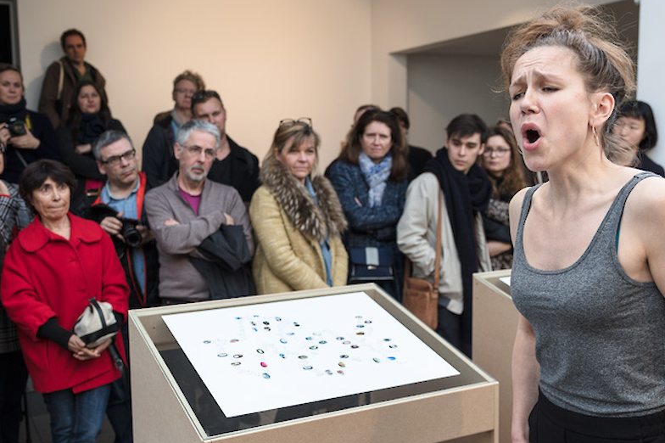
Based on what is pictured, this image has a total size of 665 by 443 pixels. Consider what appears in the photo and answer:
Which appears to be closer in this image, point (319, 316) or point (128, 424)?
point (319, 316)

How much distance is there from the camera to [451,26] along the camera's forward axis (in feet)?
21.6

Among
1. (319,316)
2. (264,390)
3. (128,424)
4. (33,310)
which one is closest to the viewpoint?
(264,390)

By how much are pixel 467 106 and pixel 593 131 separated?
6936mm

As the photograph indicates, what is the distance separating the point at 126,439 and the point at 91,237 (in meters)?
1.03

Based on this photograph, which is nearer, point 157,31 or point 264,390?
point 264,390

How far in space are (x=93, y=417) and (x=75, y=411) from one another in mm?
76

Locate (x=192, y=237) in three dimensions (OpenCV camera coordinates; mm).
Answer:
(-573, 65, 3113)

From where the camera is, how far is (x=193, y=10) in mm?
6727

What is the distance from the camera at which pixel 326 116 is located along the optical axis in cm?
744

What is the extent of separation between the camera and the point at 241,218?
3354mm

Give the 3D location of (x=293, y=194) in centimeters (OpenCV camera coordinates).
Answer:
(-17, -11, 328)

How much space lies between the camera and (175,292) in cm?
318

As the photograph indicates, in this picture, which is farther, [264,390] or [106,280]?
[106,280]

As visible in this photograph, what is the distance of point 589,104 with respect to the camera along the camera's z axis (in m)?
1.34

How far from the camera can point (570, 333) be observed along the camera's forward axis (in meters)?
1.34

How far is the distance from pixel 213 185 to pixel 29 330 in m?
0.99

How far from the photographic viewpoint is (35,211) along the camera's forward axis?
309 centimetres

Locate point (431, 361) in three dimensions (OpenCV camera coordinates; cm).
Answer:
(26, 36, 197)

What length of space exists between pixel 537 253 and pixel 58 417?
2229 mm

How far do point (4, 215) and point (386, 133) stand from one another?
1753 mm

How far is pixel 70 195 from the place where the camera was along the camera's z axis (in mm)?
3160

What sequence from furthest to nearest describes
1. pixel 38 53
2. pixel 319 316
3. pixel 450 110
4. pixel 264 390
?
pixel 450 110 → pixel 38 53 → pixel 319 316 → pixel 264 390
